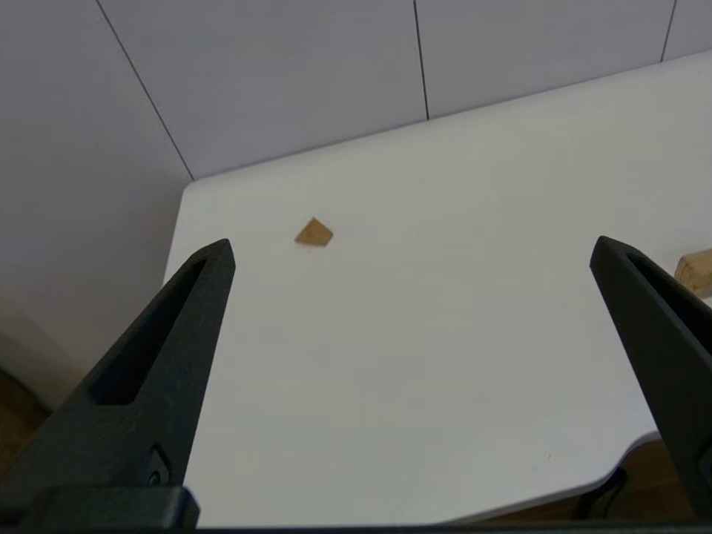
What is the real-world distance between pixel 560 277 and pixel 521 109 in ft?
1.212

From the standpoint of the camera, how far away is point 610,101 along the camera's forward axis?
71.6cm

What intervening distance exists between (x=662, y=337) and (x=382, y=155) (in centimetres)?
67.4

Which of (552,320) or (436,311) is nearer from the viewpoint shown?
(552,320)

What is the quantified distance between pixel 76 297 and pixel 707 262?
1022 mm

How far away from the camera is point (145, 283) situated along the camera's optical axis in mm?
950

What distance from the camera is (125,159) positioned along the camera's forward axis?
2.518 feet

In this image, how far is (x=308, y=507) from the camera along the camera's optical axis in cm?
38.8

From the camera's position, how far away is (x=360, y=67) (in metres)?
0.712

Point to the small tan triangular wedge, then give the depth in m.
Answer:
(314, 232), 0.630 m

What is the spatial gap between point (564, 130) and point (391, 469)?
54.5 cm

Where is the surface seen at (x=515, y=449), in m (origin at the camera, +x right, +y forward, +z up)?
(0.132, 0.383, -0.150)

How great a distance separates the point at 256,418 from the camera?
45.8 cm

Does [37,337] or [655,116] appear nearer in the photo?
[655,116]

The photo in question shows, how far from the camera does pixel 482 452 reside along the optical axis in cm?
38.8

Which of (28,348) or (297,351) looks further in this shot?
(28,348)

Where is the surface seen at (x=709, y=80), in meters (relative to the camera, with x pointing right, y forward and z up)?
(0.547, 0.705, 0.289)

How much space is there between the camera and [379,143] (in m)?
0.765
